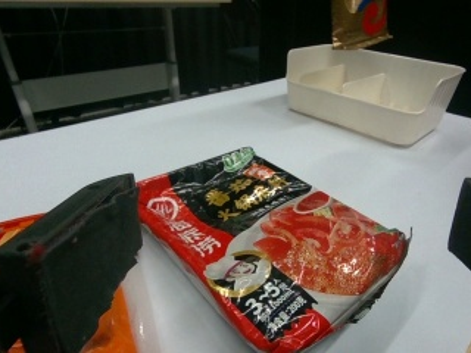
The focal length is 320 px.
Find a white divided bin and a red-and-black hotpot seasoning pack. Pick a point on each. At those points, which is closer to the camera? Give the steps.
White divided bin: at (380, 93), depth ≈ 53.1 cm
Red-and-black hotpot seasoning pack: at (292, 261), depth ≈ 19.3 cm
Comparison: 19.3 < 53.1
Closer to the camera: red-and-black hotpot seasoning pack
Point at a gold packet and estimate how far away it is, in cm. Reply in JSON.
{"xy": [359, 15], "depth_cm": 38.9}
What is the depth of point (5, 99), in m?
1.761
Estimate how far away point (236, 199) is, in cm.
28.1
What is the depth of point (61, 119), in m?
1.965
